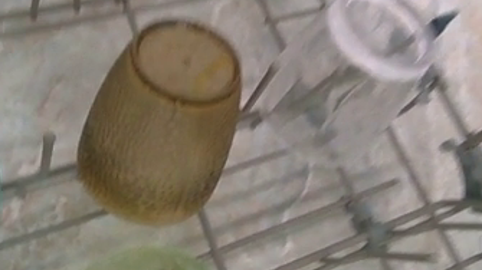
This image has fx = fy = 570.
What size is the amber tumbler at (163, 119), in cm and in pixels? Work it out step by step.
True size ≈ 9.6 cm
Edge pixels: (126, 219), (199, 25)
Apparent size = √((199 − 126)² + (219 − 25)²) = 207 px
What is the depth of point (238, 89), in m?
0.244
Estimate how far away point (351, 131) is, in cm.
29.1
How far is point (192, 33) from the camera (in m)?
0.254
